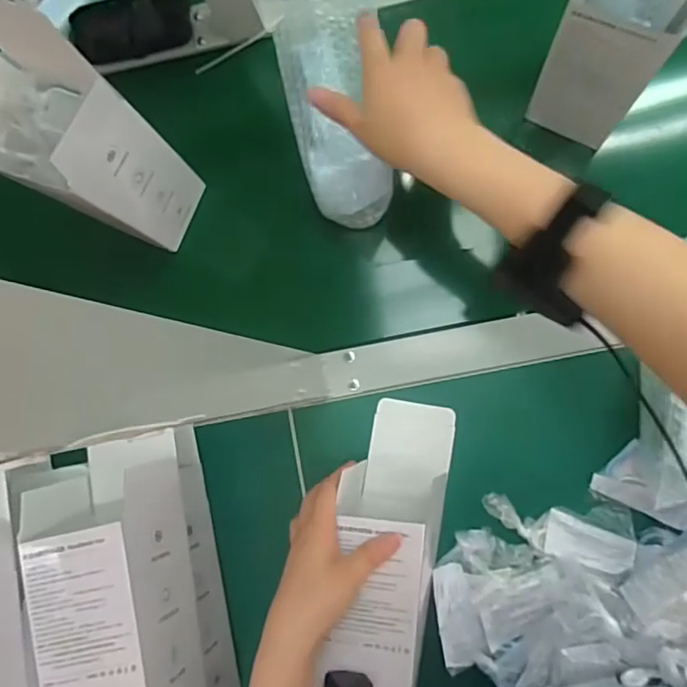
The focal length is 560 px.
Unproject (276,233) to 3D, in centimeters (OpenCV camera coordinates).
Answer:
(-6.2, -10.4, 52.8)

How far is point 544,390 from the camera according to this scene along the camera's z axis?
48.5cm

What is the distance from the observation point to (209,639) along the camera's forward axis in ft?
1.522

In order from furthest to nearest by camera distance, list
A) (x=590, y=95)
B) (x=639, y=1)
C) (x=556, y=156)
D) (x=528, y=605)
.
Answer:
(x=556, y=156) → (x=528, y=605) → (x=590, y=95) → (x=639, y=1)

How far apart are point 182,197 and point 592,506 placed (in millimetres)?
440

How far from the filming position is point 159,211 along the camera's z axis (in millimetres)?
480

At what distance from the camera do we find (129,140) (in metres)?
0.400

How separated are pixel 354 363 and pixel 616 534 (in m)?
0.259

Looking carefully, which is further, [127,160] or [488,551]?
[488,551]

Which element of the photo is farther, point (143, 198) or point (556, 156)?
point (556, 156)

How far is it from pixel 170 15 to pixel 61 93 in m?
0.199

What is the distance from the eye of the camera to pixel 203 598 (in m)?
0.471

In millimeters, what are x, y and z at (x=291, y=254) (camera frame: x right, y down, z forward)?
(-48, -84, 530)

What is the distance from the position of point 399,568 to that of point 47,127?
1.285ft

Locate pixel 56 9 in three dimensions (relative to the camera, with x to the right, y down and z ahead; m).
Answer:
(-0.264, -0.309, 0.528)

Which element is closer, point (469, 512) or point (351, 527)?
point (351, 527)

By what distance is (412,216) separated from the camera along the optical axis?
0.524 meters

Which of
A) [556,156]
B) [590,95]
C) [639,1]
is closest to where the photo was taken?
[639,1]

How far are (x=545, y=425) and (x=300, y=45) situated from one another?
0.382 metres

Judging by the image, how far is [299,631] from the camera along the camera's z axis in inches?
14.57

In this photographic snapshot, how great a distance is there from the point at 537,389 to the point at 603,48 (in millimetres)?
267

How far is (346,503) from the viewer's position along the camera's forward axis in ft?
1.583

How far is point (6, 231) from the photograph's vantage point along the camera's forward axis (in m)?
0.725
